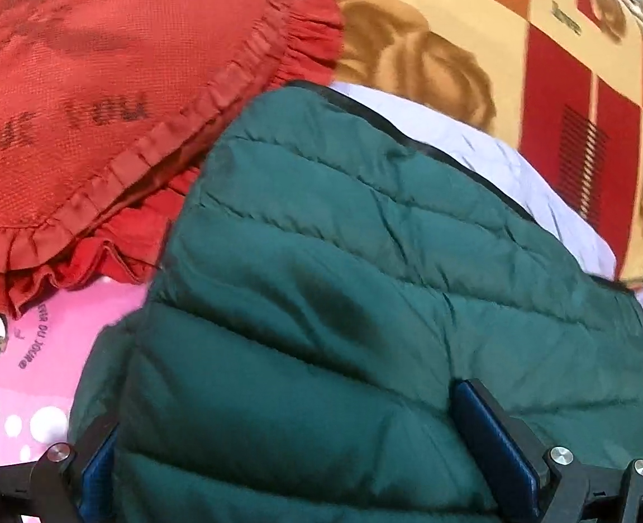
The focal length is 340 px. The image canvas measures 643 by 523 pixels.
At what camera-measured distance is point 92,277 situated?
0.154m

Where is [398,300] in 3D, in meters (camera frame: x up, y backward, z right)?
(-0.013, -0.117, 0.027)

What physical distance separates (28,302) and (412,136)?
0.896 feet

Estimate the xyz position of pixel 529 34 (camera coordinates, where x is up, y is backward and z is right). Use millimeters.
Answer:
(267, -278, 239)

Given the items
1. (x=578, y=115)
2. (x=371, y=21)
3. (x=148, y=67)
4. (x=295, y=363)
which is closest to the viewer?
(x=295, y=363)

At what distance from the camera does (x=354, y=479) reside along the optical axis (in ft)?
0.249

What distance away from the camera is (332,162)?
0.471 feet

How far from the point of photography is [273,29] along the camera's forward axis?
8.33 inches

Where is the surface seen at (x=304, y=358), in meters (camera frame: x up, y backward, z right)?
(-0.028, -0.097, -0.005)

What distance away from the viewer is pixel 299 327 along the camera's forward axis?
10.0 cm

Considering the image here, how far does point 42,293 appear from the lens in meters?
0.135

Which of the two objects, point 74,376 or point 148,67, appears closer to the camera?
point 74,376

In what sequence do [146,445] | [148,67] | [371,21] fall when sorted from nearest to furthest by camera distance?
[146,445] → [148,67] → [371,21]

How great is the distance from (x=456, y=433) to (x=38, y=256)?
193 millimetres

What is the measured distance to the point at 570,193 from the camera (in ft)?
1.098

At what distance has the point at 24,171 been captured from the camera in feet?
0.378

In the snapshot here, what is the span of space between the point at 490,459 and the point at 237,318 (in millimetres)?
86

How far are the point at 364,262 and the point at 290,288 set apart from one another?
0.030 meters

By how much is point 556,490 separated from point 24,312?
0.219 metres

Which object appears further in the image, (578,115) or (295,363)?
(578,115)

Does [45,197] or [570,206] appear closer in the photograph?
[45,197]

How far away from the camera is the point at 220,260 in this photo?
0.105m
